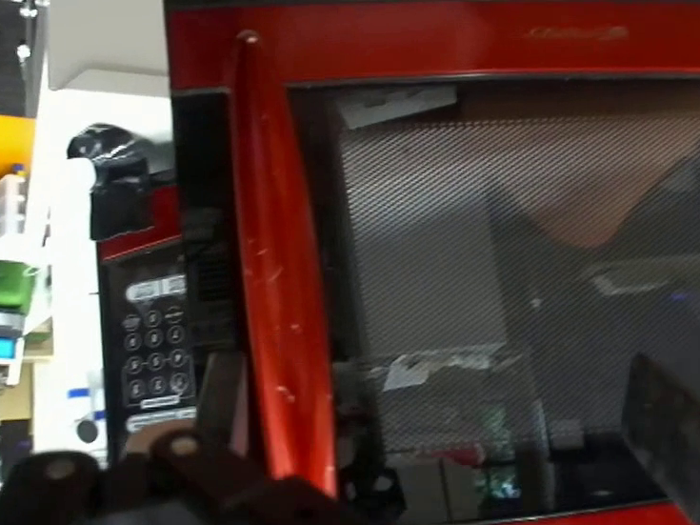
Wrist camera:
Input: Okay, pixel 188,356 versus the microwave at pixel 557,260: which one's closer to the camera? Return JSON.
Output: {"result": "microwave at pixel 557,260"}
